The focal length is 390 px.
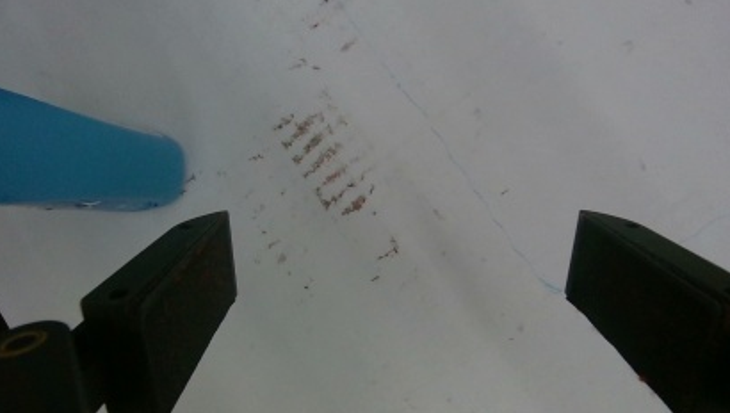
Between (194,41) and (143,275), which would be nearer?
(143,275)

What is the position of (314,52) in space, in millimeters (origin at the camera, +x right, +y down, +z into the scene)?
(-30, -93, 232)

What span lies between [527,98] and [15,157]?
0.23m

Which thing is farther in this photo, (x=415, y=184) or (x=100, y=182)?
(x=415, y=184)

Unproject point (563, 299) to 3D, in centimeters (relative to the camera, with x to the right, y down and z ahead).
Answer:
(11.0, 5.2, 21.2)

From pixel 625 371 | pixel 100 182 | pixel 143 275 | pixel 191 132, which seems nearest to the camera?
pixel 143 275

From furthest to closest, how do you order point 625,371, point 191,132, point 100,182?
1. point 191,132
2. point 625,371
3. point 100,182

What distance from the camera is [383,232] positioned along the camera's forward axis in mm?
225

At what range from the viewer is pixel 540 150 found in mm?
215

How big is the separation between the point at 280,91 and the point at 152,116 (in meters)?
0.09

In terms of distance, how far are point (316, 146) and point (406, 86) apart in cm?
6.4

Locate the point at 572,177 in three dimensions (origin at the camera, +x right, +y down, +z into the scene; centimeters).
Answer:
(11.5, -1.6, 21.3)

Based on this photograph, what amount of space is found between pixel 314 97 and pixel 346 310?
0.13m

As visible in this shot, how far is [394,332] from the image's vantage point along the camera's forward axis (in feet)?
0.73

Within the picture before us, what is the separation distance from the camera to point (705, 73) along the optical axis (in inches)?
8.09

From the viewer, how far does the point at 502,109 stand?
0.22m

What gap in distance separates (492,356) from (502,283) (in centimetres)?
4.1

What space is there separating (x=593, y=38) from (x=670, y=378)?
205 millimetres

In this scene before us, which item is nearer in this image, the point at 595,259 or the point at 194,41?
the point at 595,259

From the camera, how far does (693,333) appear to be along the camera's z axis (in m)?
0.06

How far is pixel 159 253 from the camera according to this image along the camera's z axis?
0.08 meters

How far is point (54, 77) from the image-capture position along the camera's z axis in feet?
0.84

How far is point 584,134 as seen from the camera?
212mm
